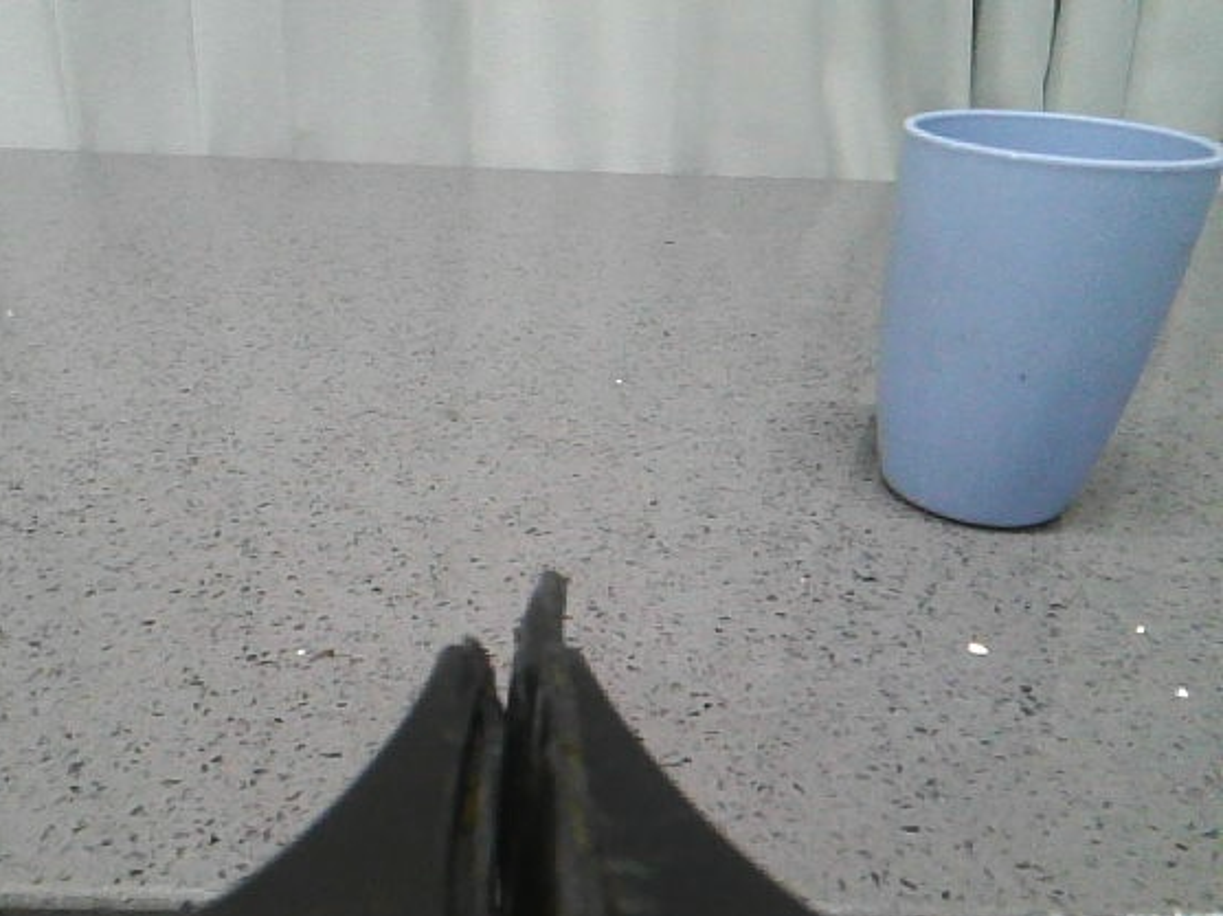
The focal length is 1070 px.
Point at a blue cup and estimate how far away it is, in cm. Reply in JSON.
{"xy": [1037, 315], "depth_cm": 27.4}
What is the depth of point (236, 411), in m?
0.370
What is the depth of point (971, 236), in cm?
27.3
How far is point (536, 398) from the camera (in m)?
0.391
